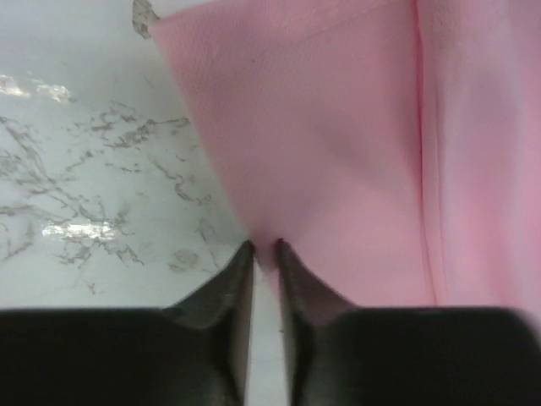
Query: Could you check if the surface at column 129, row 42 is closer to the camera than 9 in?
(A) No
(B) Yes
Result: (B) Yes
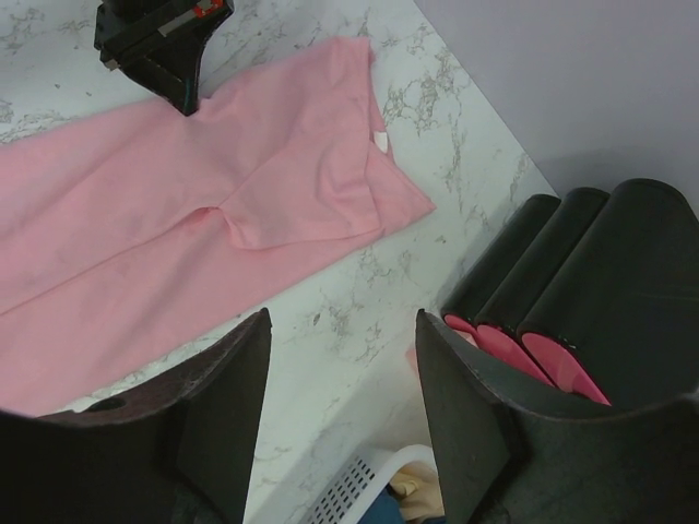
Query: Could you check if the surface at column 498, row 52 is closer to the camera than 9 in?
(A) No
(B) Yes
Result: (A) No
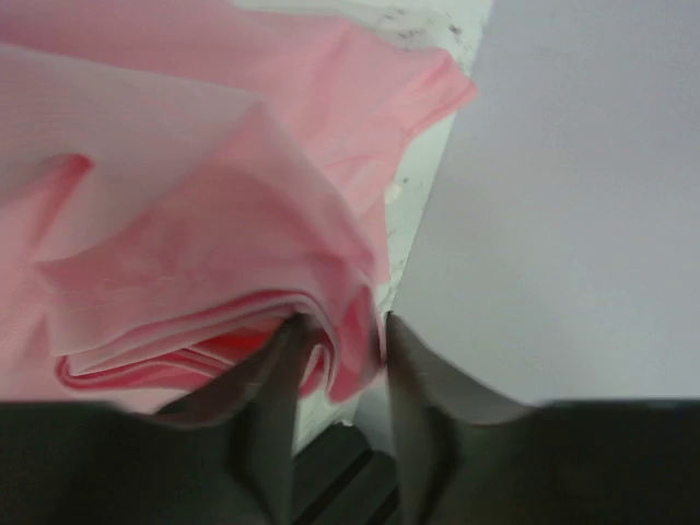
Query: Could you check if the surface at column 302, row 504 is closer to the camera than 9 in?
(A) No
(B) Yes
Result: (A) No
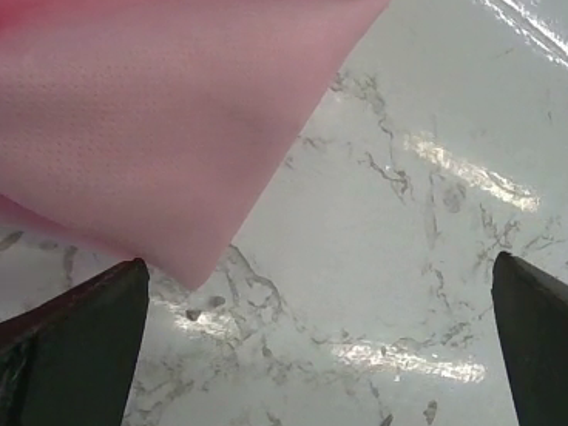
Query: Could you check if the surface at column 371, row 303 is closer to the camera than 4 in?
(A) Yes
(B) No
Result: (B) No
